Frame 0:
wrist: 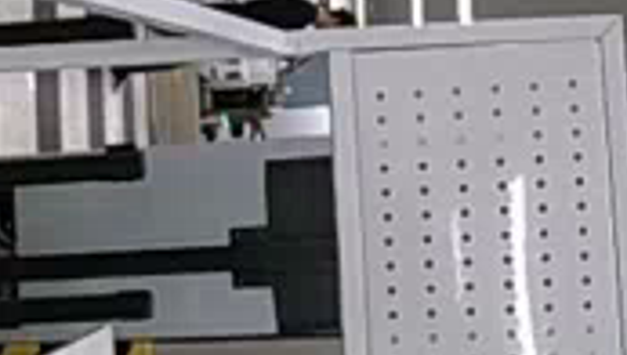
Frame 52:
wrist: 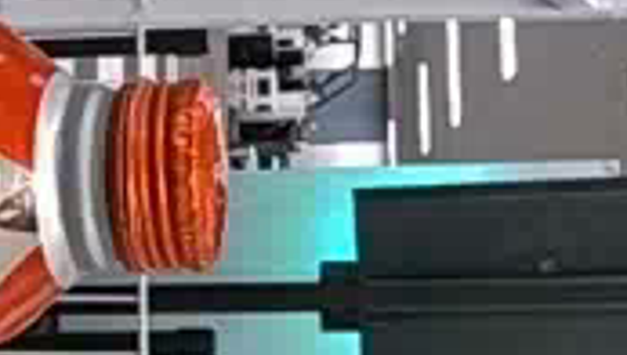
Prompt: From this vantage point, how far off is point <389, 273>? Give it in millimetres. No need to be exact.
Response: 1315 millimetres

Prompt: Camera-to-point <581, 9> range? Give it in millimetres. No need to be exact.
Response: 380 millimetres

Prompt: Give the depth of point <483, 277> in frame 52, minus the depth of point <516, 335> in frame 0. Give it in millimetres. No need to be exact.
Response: 796 millimetres

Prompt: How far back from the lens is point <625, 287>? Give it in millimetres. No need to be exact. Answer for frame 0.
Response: 534 millimetres

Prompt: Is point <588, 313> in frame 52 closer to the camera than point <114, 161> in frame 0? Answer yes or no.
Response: no

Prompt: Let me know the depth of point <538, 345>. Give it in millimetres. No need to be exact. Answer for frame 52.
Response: 1317 millimetres

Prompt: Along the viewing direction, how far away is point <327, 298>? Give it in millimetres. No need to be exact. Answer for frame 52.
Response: 1244 millimetres

